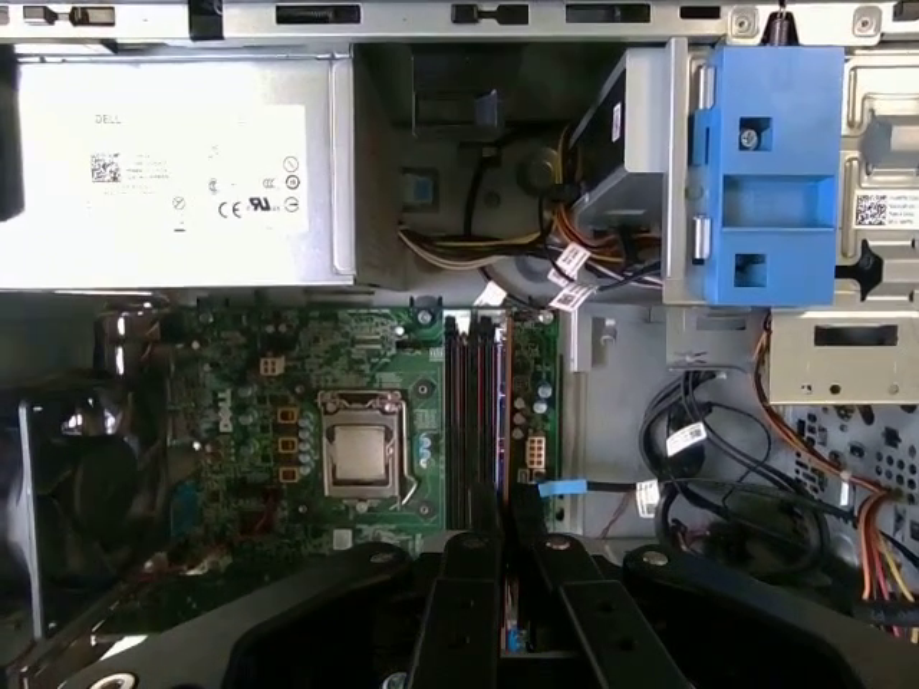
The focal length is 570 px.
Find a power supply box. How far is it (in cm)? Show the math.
Position in the image: (224, 168)
Edge pixels: (200, 52), (201, 286)
Size in the image = sqrt((201 - 200)**2 + (286 - 52)**2) = 234 px
Real size ~ 7.9 cm
Depth = focal length * real size / size in the image = 570 * 7.9 / 234 = 19.2 cm
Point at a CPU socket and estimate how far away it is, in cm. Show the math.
Position in the image: (365, 452)
Edge pixels: (362, 390), (371, 499)
Size in the image = sqrt((371 - 362)**2 + (499 - 390)**2) = 109 px
Real size ~ 6.7 cm
Depth = focal length * real size / size in the image = 570 * 6.7 / 109 = 35.0 cm
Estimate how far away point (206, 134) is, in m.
0.193
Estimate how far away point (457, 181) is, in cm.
34.2
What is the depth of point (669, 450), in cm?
32.3
